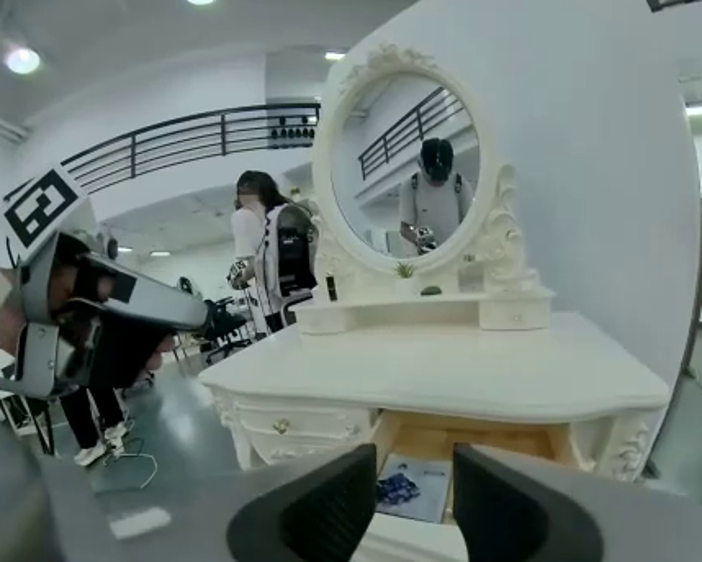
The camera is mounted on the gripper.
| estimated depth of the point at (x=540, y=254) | 62.4 cm. |
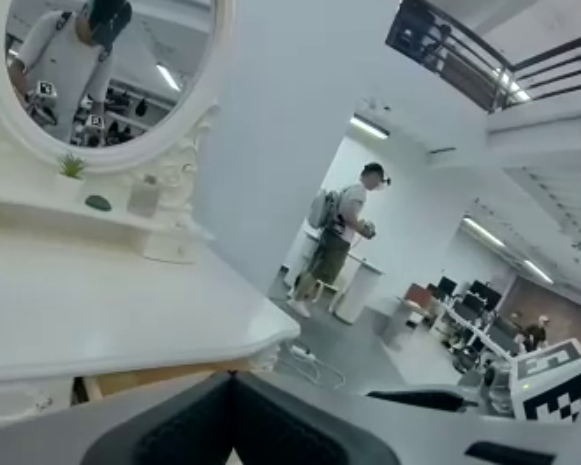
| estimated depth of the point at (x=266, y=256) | 102.4 cm. |
